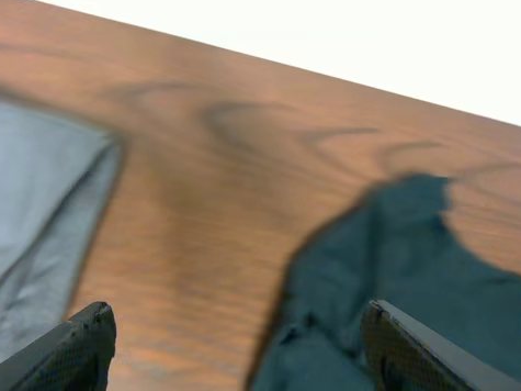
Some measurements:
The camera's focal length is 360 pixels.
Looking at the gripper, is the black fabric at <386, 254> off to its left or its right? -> right
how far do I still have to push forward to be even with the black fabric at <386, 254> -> approx. 21.2 centimeters
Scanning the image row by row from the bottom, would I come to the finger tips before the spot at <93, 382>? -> no
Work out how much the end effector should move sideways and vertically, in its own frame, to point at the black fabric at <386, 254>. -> right: 14.1 centimeters, down: 13.1 centimeters
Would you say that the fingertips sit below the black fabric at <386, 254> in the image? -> yes
